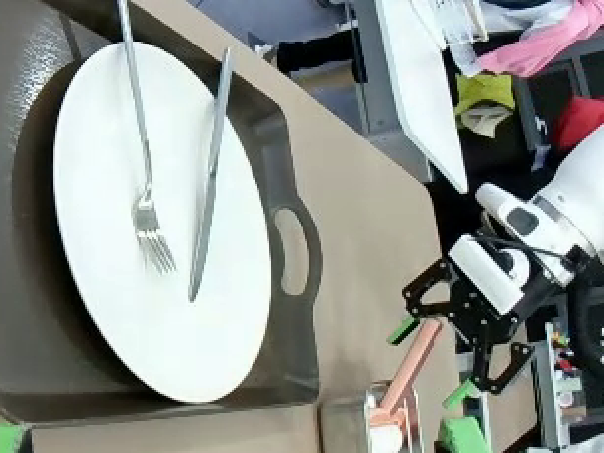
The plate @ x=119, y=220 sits 44.8 cm from the camera.
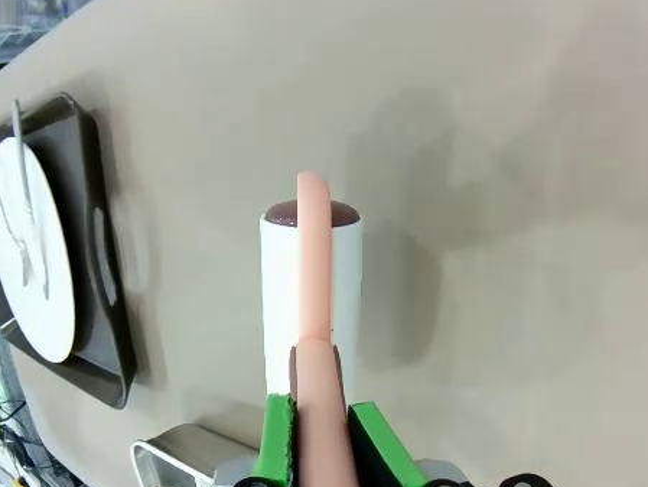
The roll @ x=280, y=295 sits 19.5 cm from the camera.
